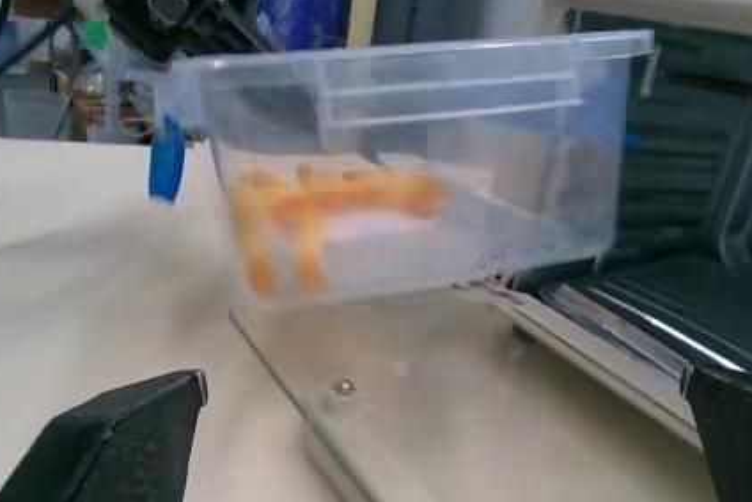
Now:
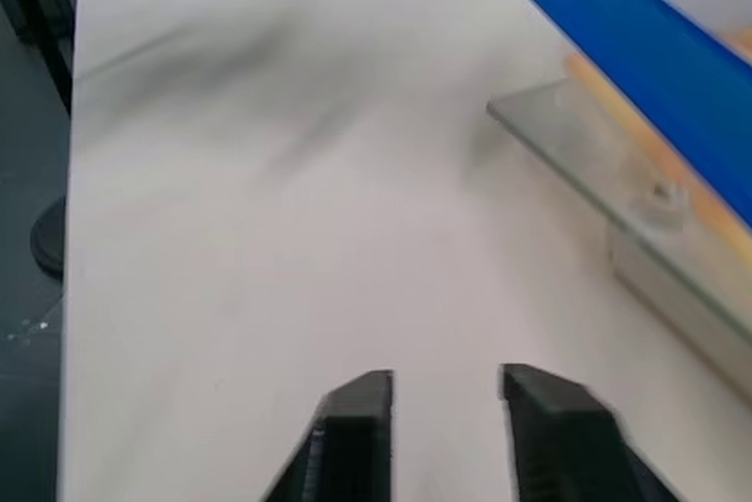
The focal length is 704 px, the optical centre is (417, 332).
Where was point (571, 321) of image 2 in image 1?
[286, 500]
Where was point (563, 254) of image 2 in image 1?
[296, 447]
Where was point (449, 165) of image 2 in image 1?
[226, 367]
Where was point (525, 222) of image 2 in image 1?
[273, 419]
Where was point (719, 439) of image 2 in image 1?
out of view
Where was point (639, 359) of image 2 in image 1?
out of view
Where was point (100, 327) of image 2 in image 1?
out of view
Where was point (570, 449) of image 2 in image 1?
on the gripper
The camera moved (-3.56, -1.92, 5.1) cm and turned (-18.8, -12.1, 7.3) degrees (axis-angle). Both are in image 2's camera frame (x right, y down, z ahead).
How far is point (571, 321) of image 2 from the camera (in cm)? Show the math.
In image 1: (286, 500)
Lens distortion: small
With the camera's turn undone = (286, 500) rotated by (18.8, 12.1, -7.3) degrees = (445, 270)
Disparity in x = 445 − 571 = -126 px
Pixels from centre = 445 − 417 = 28 px
Depth = (focal length × move right − pixels from centre × move ahead) ÷ disparity = (704 × (-3.56) − 28 × 5.1) ÷ (-126) = (-2506.24 − 142.8) ÷ (-126) = -2649.04 ÷ (-126) = 21.0 cm
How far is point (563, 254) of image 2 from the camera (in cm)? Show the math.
In image 1: (296, 447)
Lens distortion: small
With the camera's turn undone = (296, 447) rotated by (18.8, 12.1, -7.3) degrees = (447, 218)
Disparity in x = 447 − 563 = -116 px
Pixels from centre = 447 − 417 = 30 px
Depth = (focal length × move right − pixels from centre × move ahead) ÷ disparity = (704 × (-3.56) − 30 × 5.1) ÷ (-116) = (-2506.24 − 153) ÷ (-116) = -2659.24 ÷ (-116) = 22.9 cm
